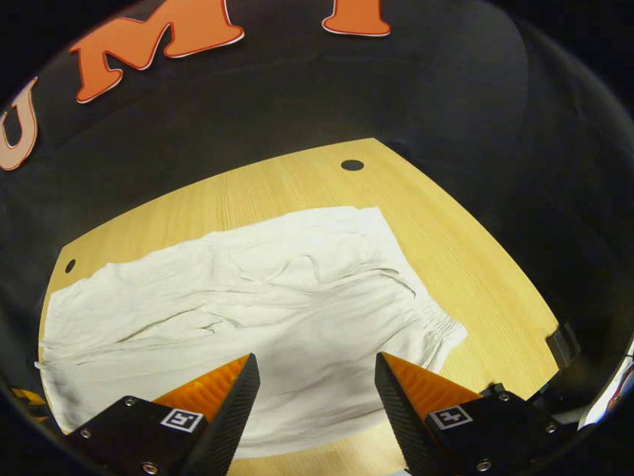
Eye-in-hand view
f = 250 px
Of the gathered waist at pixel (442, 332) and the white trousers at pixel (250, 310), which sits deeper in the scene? That's the white trousers.
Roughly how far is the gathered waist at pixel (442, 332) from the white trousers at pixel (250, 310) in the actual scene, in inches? Roughly 10.0 in.
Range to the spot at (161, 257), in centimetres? Around 39.1 cm.
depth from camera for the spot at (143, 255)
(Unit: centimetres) 41.0 cm from the camera.
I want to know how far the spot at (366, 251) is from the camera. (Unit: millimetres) Roughly 362 mm.
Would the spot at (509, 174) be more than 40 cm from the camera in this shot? yes
